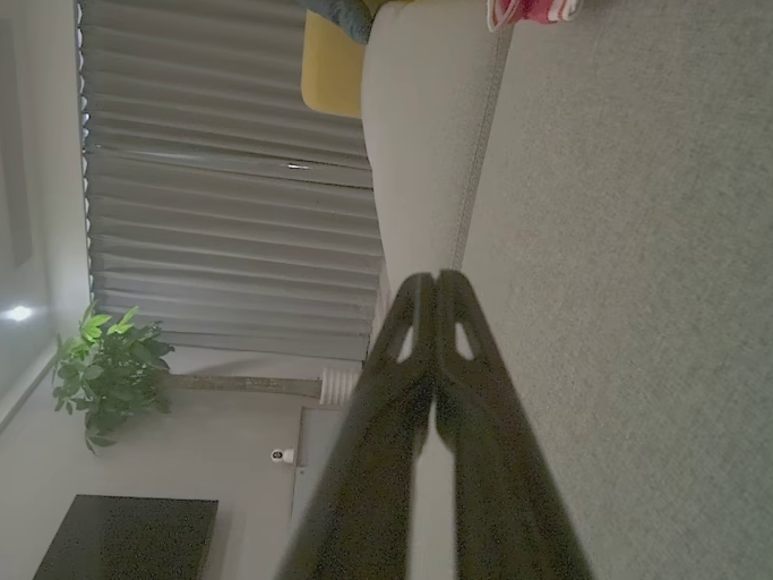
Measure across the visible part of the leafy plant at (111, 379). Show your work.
Physical size: about 73.9 cm
Edges: (107, 445), (116, 322)
Size in pixels = sqrt((116 - 107)^2 + (445 - 322)^2) = 123 px
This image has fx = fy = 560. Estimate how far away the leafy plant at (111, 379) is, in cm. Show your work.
Distance = focal length * physical size / size in pixels = 560 * 73.9 / 123 = 336.5 cm
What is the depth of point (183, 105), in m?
3.64
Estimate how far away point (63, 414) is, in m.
3.44
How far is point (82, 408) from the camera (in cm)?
344.4
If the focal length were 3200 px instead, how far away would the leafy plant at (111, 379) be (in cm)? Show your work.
Distance = focal length * physical size / size in pixels = 3200 * 73.9 / 123 = 1922.6 cm
